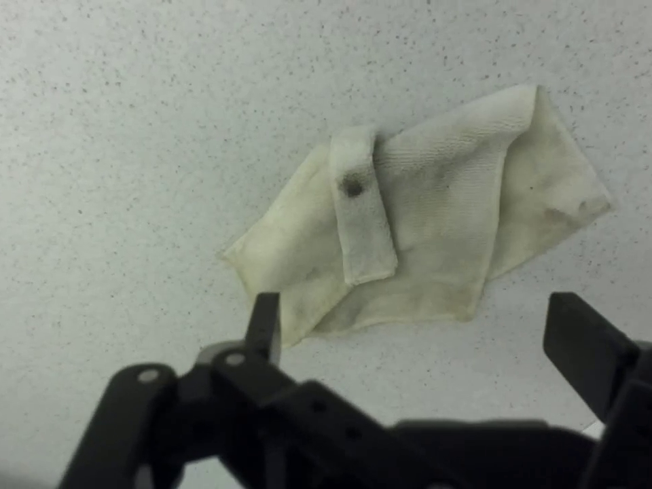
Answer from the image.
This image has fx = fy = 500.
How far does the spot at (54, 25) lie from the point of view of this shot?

roughly 26.9 centimeters

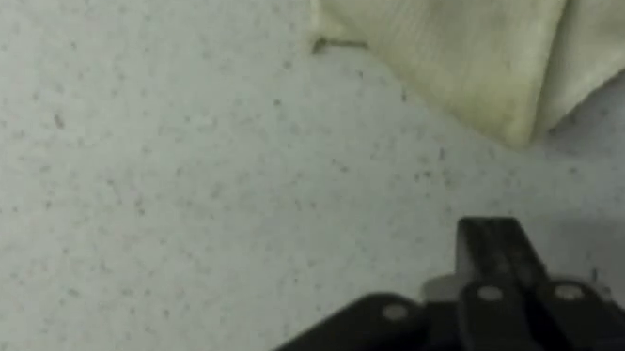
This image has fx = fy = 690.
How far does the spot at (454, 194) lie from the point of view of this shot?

roughly 20.7 centimeters

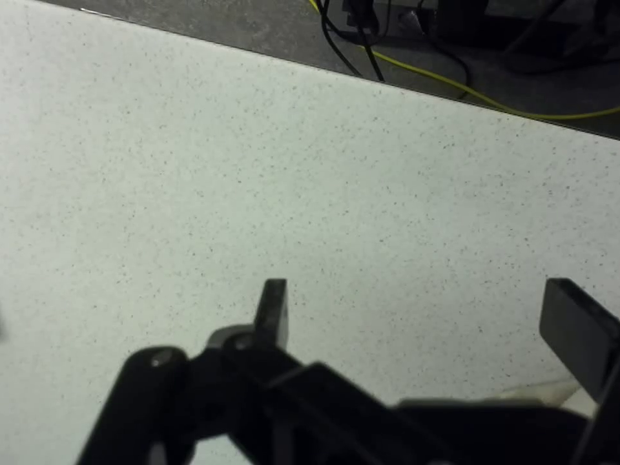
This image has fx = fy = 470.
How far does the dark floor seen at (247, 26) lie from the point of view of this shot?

roughly 118.3 centimeters

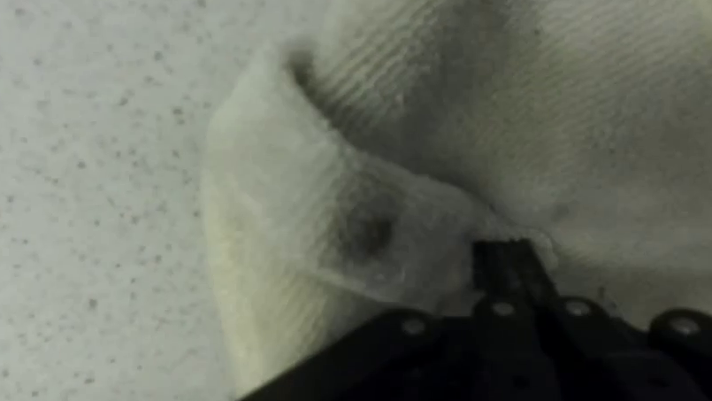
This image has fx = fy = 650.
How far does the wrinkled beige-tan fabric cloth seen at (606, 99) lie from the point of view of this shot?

roughly 15.2 centimeters

